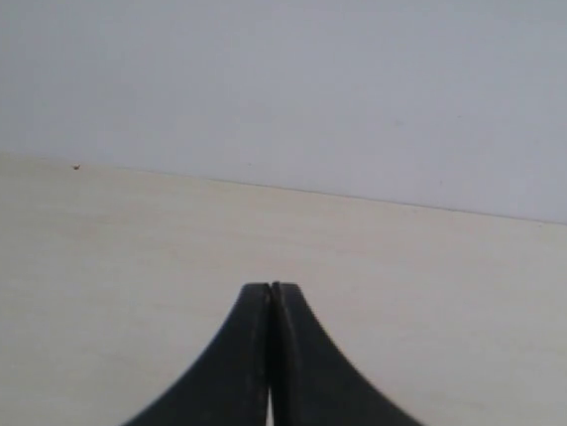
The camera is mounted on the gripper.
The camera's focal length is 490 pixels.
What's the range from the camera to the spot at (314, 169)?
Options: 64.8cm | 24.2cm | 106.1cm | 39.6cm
64.8cm
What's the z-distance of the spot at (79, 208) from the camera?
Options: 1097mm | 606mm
606mm
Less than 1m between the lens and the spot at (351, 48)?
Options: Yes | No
Yes
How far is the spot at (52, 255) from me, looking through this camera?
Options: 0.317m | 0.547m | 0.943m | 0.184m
0.547m
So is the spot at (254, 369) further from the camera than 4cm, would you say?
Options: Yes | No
Yes
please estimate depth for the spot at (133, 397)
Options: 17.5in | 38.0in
17.5in
